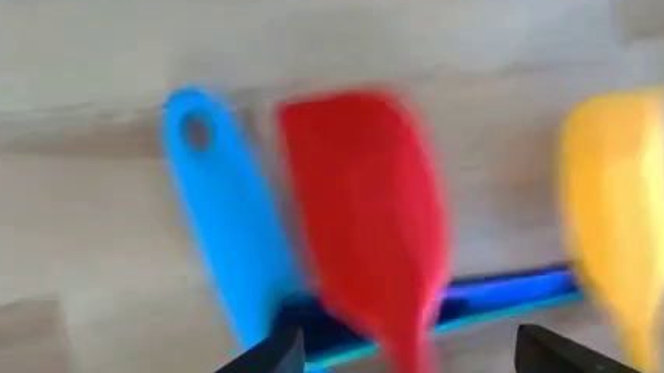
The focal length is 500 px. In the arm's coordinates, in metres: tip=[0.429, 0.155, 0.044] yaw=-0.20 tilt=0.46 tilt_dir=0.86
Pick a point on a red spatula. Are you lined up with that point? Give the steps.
Red spatula: pixel (355, 149)
Where the gripper would land: (387, 329)
Gap right in the image ≈ -0.009 m
Gap up in the image ≈ 0.047 m
Image right, in the arm's axes = (cos(yaw), sin(yaw)) = (cos(-0.20), sin(-0.20)) = (0.980, -0.199)
Image up, in the arm's axes = (-sin(yaw), cos(yaw)) = (0.199, 0.980)
Move = gap right · image right + gap up · image up = -0.009 · (0.980, -0.199) + 0.047 · (0.199, 0.980) = (0.001, 0.048) m
Goal = tip + move = (0.429, 0.155) + (0.001, 0.048) = (0.430, 0.203) m
Length of the move = √(0.001² + 0.048²) = 0.048 m
Lined up (within 0.02 m)? 0.048 ≥ 0.02, so no
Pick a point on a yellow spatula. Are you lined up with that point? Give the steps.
Yellow spatula: pixel (619, 177)
Where the gripper would land: (387, 329)
Gap right in the image ≈ 0.068 m
Gap up in the image ≈ 0.043 m
Image right, in the arm's axes = (cos(yaw), sin(yaw)) = (cos(-0.20), sin(-0.20)) = (0.980, -0.199)
Image up, in the arm's axes = (-sin(yaw), cos(yaw)) = (0.199, 0.980)
Move = gap right · image right + gap up · image up = 0.068 · (0.980, -0.199) + 0.043 · (0.199, 0.980) = (0.075, 0.029) m
Goal = tip + move = (0.429, 0.155) + (0.075, 0.029) = (0.504, 0.184) m
Length of the move = √(0.075² + 0.029²) = 0.080 m
Lined up (within 0.02 m)? 0.080 ≥ 0.02, so no
